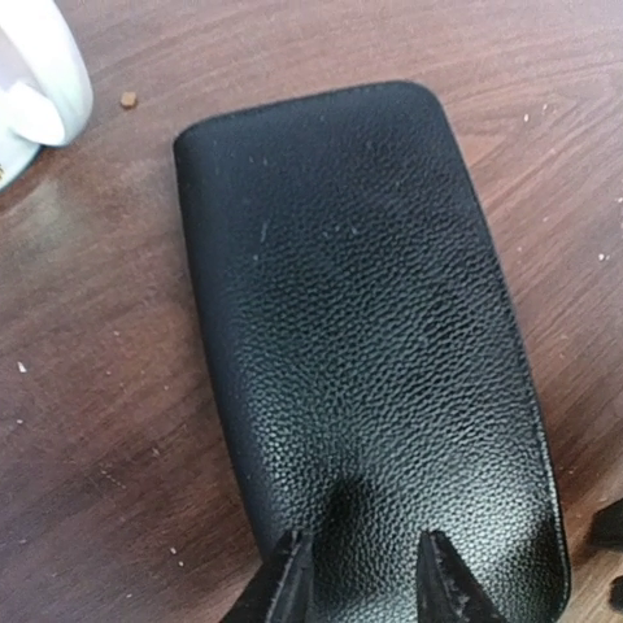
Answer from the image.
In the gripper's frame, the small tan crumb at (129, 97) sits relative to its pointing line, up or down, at 12 cm up.
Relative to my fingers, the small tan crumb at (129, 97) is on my left.
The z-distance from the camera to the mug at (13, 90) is 11 cm.
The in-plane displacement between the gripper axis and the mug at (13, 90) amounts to 14 cm left and 12 cm up.
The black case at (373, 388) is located 5 cm from the end effector's fingertips.
